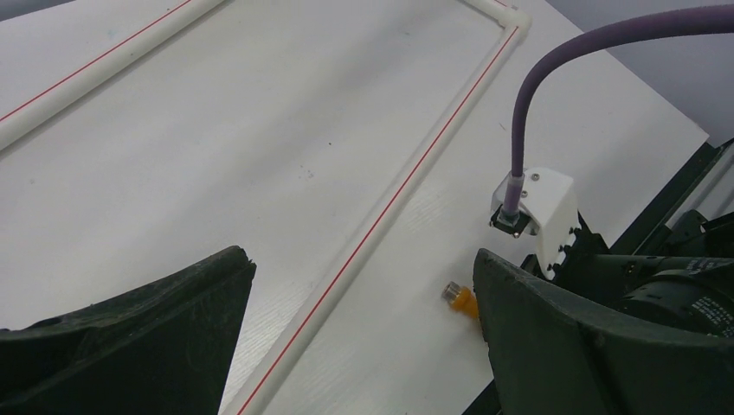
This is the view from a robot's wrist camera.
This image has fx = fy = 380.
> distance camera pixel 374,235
43.2 centimeters.
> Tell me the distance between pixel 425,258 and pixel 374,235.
It comes to 6.4 centimeters.
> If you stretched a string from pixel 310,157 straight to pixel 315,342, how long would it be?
Close to 21.9 centimeters.
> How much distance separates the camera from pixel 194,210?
It's 41.3 centimeters away.
